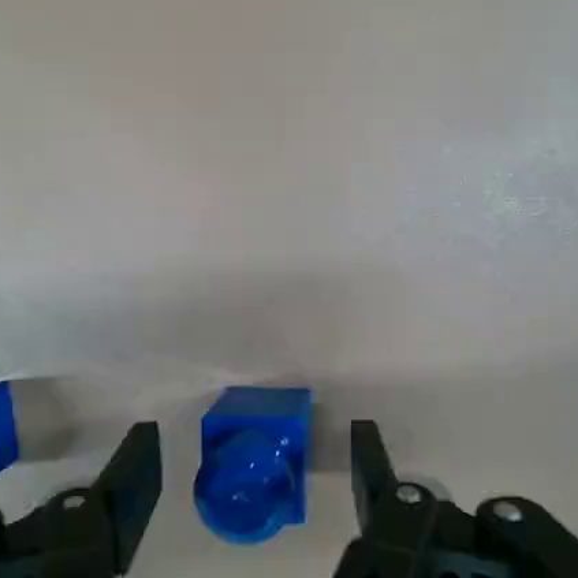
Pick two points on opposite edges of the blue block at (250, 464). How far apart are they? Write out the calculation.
Real size ≈ 3.1 cm
Edge pixels: (201, 462), (306, 467)
Size in pixels = sqrt((306 - 201)^2 + (467 - 462)^2) = 105 px
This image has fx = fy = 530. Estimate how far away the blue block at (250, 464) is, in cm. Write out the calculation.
Distance from the camera = focal length * real size / size in pixels = 530 * 3.1 / 105 = 15.6 cm
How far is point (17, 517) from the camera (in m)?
0.199
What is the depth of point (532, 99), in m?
0.186
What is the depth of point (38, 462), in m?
0.200
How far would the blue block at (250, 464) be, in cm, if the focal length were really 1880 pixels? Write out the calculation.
Distance from the camera = focal length * real size / size in pixels = 1880 * 3.1 / 105 = 55.5 cm
